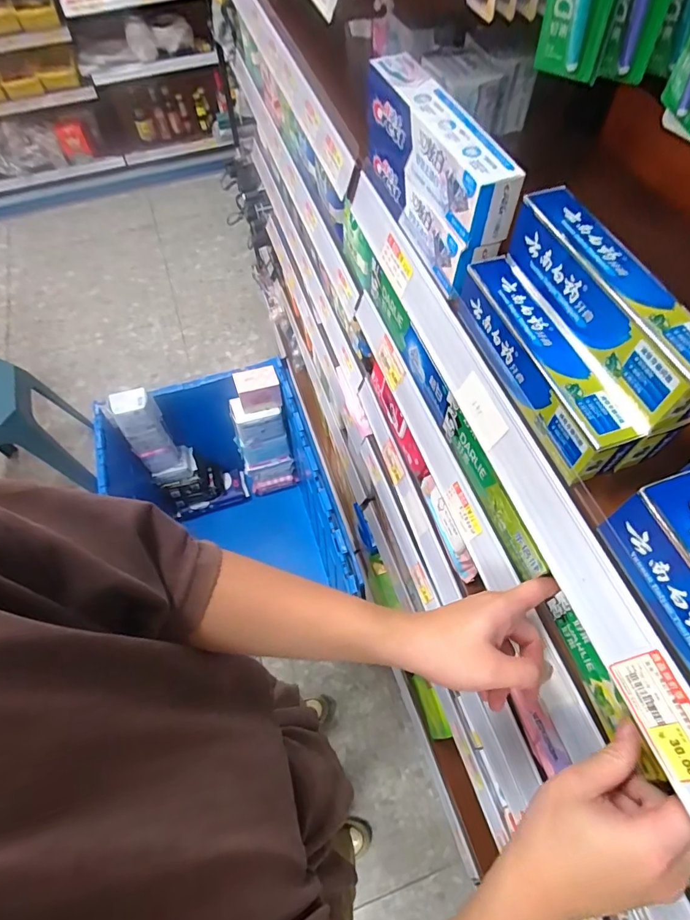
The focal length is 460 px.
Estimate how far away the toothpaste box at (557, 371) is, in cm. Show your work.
Edges: (467, 268), (613, 465)
Real span ≈ 18.0 cm
Span in pixels = √((613 − 467)² + (465 − 268)²) = 245 px
Depth = focal length × real span / span in pixels = 460 × 18.0 / 245 = 33.8 cm
